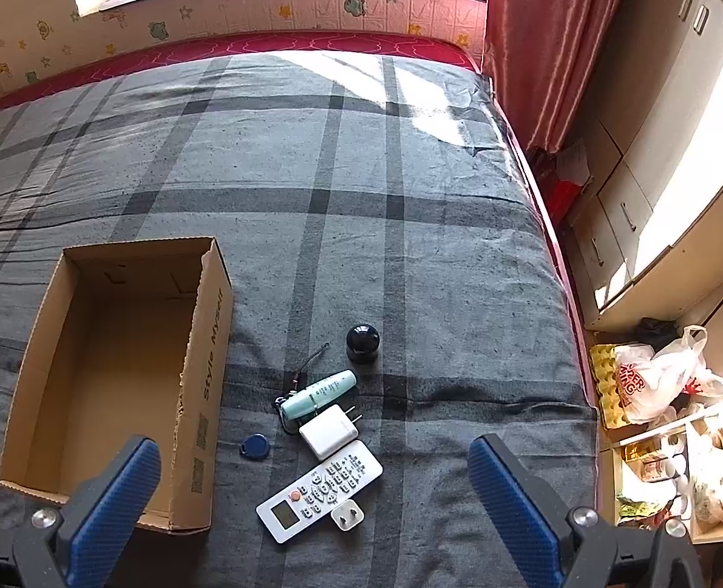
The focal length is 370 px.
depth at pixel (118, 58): 97.1 cm
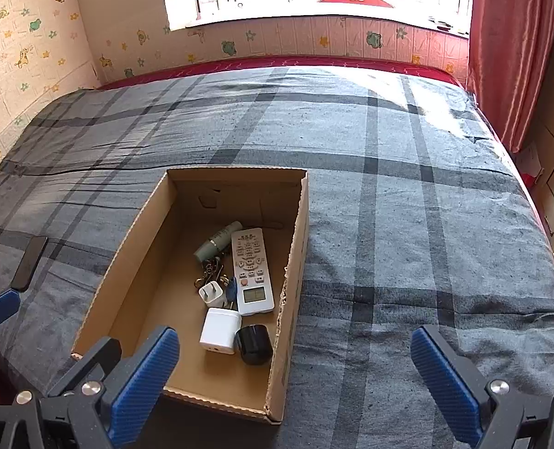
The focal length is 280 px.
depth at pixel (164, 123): 77.4 cm
